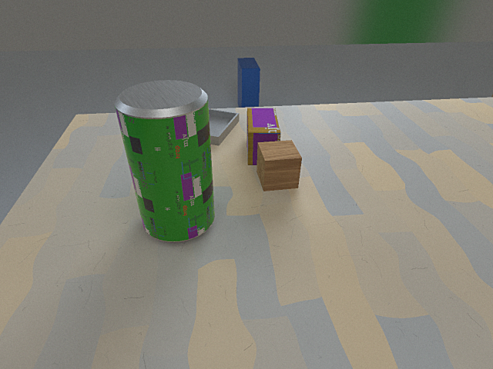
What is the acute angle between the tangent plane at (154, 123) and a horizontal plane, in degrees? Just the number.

90

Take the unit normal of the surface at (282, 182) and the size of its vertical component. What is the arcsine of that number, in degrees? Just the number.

0

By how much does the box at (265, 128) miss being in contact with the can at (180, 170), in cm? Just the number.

8

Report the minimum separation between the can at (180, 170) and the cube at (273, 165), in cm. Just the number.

6

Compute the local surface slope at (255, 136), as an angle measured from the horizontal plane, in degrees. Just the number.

87

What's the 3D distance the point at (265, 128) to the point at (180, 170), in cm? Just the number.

15

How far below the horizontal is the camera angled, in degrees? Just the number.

36

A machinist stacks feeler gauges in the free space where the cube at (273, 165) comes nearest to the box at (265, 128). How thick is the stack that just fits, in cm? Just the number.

1

